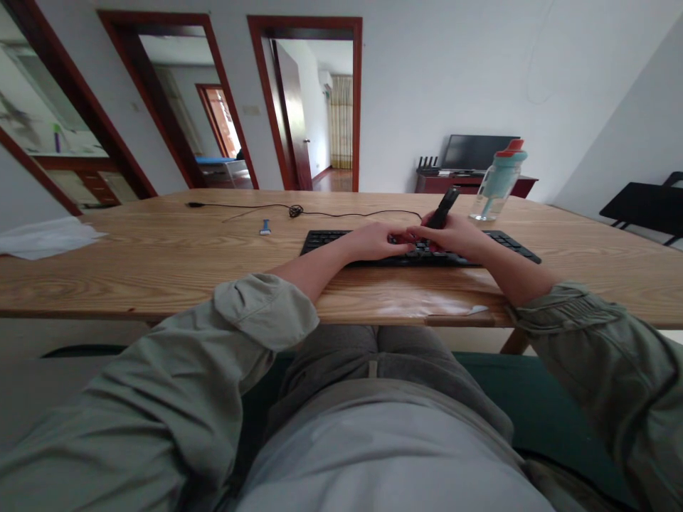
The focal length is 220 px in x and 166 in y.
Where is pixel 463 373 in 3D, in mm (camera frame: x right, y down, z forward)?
(241, 306, 415)

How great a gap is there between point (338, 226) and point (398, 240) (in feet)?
0.689

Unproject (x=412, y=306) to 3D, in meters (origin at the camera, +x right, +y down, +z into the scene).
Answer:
(0.094, 0.087, 0.282)

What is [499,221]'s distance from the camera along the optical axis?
1.831 ft

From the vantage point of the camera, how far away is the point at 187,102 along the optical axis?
4.705 m

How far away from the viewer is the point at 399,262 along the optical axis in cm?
37.7

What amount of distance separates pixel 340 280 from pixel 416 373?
0.272m

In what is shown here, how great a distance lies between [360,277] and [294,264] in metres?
0.117

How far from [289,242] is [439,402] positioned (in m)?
0.430

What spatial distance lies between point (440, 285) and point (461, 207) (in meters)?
0.461

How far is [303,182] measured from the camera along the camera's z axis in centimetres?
293.4

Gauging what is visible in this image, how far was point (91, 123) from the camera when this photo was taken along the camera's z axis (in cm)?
180.7

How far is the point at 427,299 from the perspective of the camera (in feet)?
0.962

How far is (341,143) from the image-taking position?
5.361 m

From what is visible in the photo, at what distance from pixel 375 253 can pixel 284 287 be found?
0.142m

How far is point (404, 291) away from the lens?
310 mm

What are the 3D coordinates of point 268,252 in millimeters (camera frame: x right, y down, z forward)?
(-135, -9, 429)

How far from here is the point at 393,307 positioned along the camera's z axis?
0.283m
